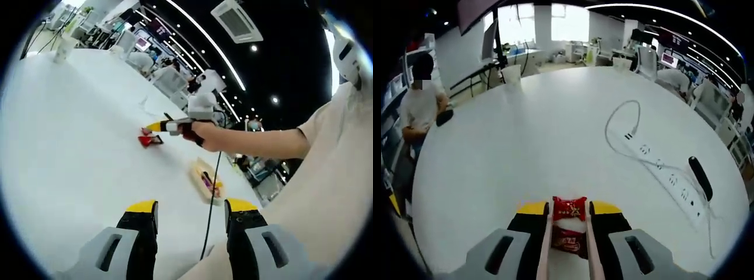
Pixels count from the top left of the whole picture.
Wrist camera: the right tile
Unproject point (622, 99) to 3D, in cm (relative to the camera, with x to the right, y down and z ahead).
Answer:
(16.0, -13.6, 33.6)

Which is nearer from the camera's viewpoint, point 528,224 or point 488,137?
point 528,224

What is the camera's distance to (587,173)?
17.8 centimetres

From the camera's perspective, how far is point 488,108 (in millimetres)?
308

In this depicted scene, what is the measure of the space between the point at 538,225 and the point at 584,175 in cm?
11.8

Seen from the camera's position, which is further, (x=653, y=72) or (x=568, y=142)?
(x=653, y=72)

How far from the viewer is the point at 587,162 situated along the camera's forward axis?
0.627 feet

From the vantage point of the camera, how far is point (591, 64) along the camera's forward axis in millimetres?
3067

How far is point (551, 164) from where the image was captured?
0.614ft

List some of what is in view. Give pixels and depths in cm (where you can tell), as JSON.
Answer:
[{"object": "white power strip", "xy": [666, 184], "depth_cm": 15.7}, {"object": "paper cup", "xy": [512, 73], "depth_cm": 34.2}, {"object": "person", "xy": [419, 111]}, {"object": "red wrapped candy", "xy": [569, 208], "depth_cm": 13.2}]

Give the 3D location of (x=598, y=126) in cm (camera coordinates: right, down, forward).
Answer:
(5.9, -3.8, 24.8)

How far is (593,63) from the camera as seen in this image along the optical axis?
2985mm

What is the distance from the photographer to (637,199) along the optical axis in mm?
147

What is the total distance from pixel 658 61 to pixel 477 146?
2726mm

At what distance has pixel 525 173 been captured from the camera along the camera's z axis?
0.175 m

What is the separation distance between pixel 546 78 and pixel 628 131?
15.06 inches

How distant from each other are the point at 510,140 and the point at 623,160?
208 millimetres

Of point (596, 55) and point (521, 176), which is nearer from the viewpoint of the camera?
point (521, 176)
